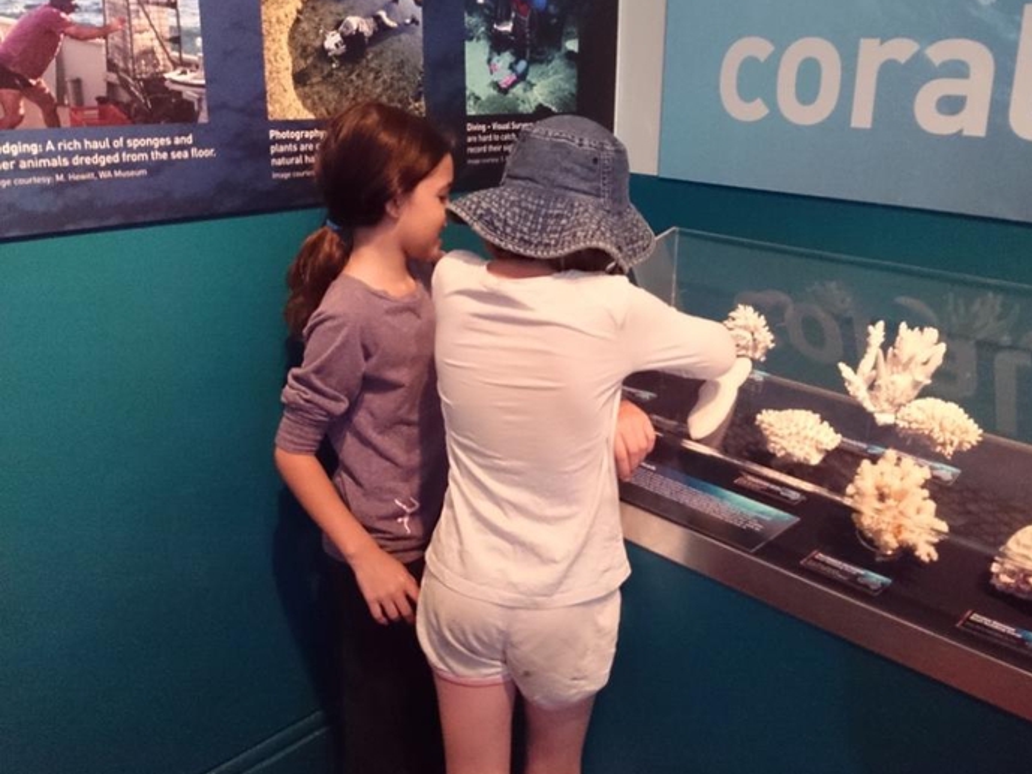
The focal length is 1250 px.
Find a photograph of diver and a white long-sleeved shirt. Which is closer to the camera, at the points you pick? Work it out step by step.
Photograph of diver: pixel (521, 27), depth ~ 256.3 cm
White long-sleeved shirt: pixel (544, 424), depth ~ 170.5 cm
Comparison: 170.5 < 256.3
Closer: white long-sleeved shirt
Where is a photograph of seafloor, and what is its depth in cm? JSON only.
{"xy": [339, 14], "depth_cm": 220.2}
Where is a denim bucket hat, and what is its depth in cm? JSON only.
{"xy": [560, 196], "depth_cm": 168.4}
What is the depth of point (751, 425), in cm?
204.6
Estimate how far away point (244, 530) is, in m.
2.33
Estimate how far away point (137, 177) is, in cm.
201.7
